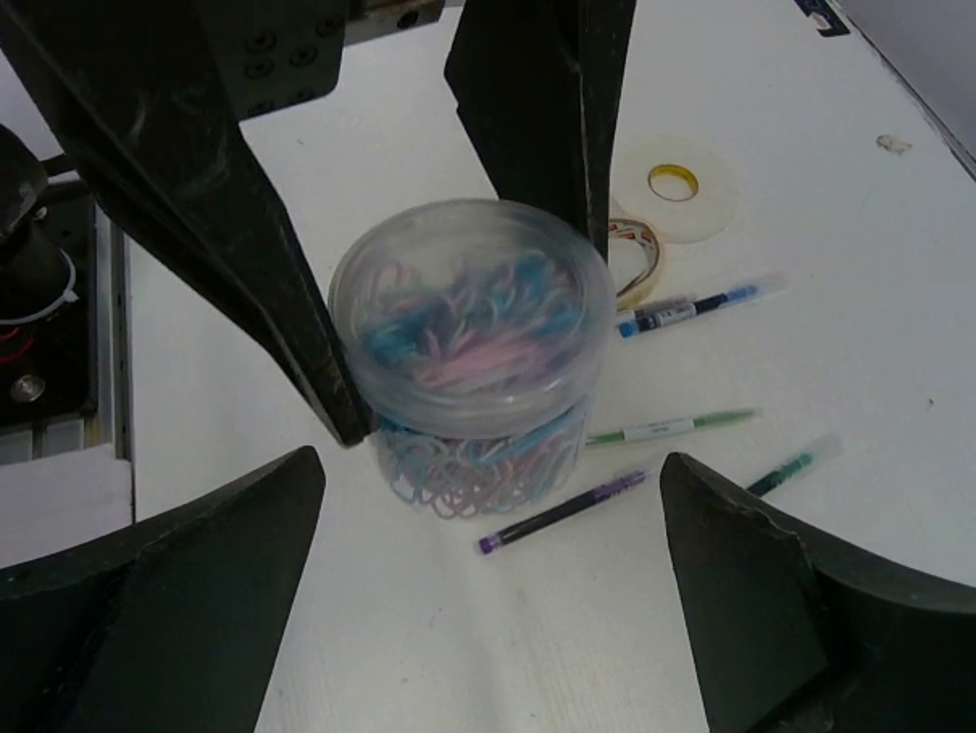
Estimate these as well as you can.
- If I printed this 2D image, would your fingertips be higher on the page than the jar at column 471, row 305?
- No.
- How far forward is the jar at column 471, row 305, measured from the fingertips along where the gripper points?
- That'd be 2.0 cm.
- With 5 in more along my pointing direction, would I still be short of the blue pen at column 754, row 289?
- Yes
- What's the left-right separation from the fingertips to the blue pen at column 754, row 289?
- Looks like 18.5 cm to the right.
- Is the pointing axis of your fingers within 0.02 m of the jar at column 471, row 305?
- No
